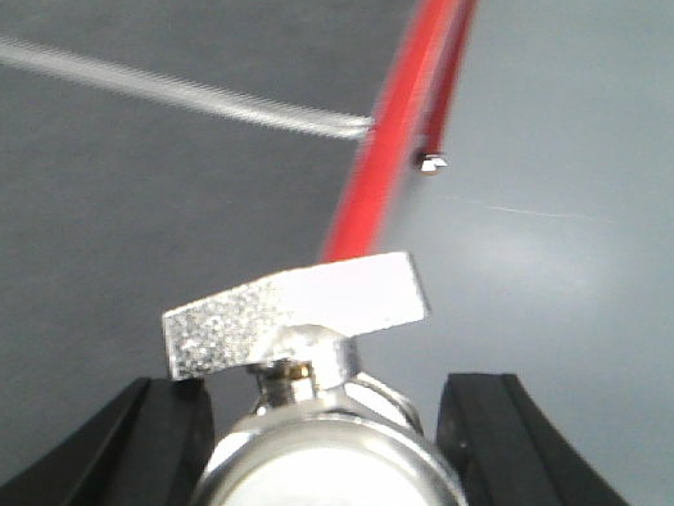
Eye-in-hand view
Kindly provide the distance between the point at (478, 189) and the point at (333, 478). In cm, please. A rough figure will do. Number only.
137
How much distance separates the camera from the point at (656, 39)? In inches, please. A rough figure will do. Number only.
65
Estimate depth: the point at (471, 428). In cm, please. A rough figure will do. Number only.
10
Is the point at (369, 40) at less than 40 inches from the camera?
Yep.
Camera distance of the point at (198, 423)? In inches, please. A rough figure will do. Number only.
4
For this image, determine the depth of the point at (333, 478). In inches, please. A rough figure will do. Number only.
4
